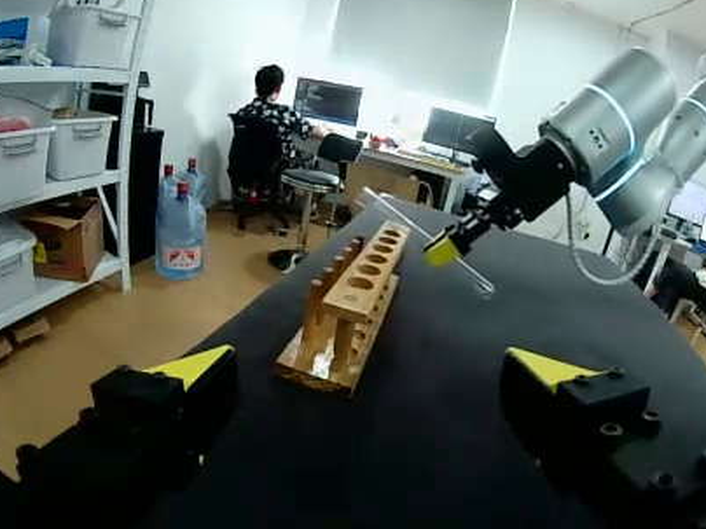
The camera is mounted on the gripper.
Would the point at [196, 164] be farther from the viewpoint than the point at [180, 241]?
A. Yes B. No
=> A. Yes
Would the point at [462, 70] be farther from the viewpoint than the point at [542, 269]?
A. No B. Yes
=> B. Yes
Would the point at [668, 323] be farther from the viewpoint than the point at [493, 63]?
A. Yes B. No
=> B. No
Along the viewing direction, how far away is the point at [521, 273]?
A. 0.66 meters B. 0.36 meters C. 0.20 meters D. 1.20 meters
=> A. 0.66 meters
